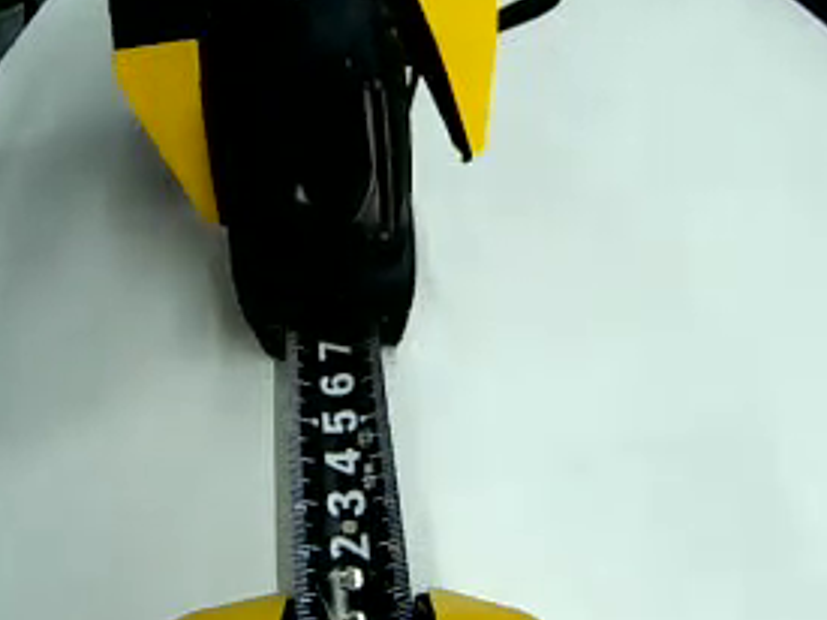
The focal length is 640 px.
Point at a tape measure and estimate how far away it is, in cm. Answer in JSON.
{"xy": [347, 573], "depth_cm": 11.7}
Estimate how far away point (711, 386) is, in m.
0.15
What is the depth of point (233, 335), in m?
0.17
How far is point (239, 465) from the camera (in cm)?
14.7
